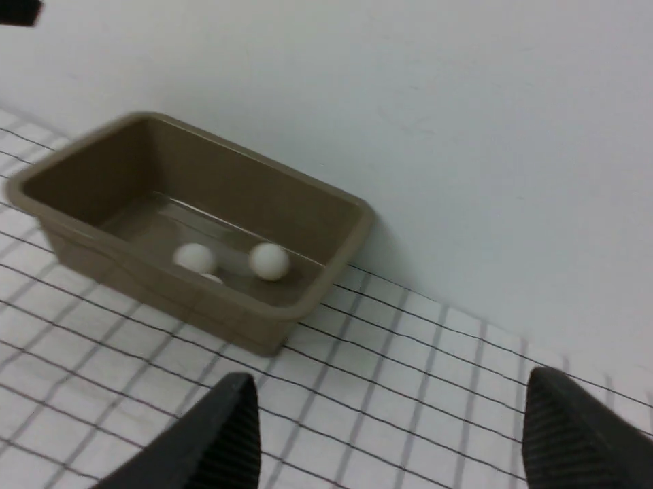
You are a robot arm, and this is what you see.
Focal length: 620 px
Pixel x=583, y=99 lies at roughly 54 centimetres from the camera.
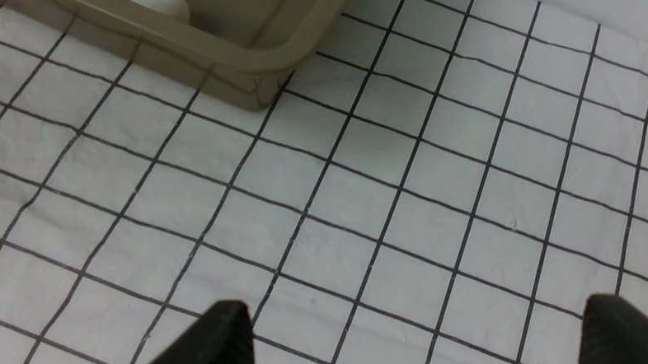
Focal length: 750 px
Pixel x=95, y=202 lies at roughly 44 centimetres from the camera.
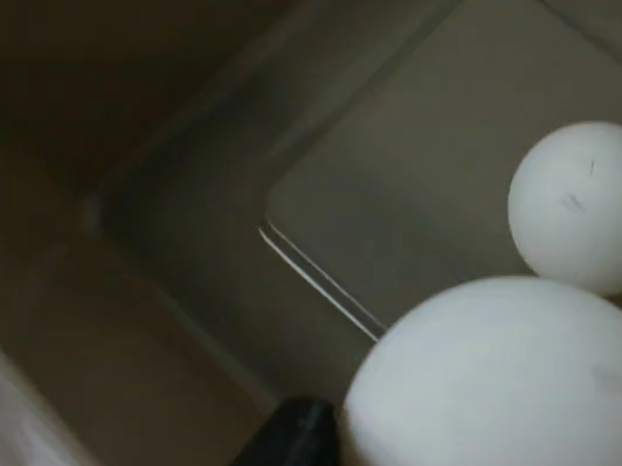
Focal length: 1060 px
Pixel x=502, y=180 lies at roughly 28 centimetres from the camera.
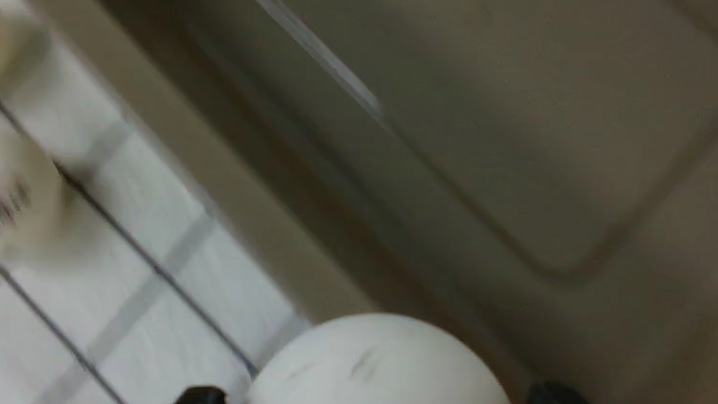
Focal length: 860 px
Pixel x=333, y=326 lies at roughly 12 centimetres from the camera.
